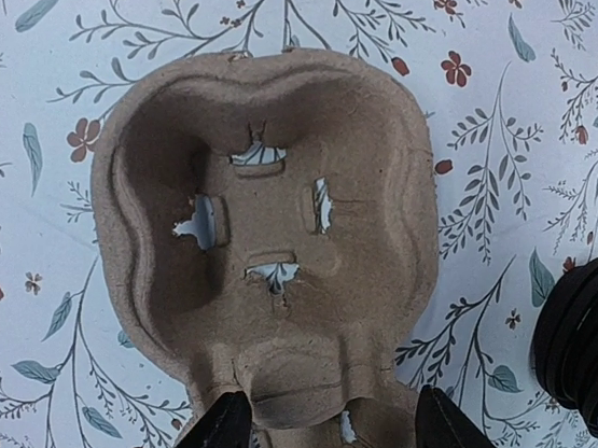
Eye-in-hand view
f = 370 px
In the wrist image, what vertical offset does the brown cup carrier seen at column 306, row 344 have from the end effector's pointing axis? Use mm.
8 millimetres up.

fingertips to the brown cup carrier, forward component along the gripper's pointing direction only? Use mm.
19 millimetres.

How much do the fingers need to go left or right to get in line with the brown cup carrier? Use mm.
7 millimetres left.

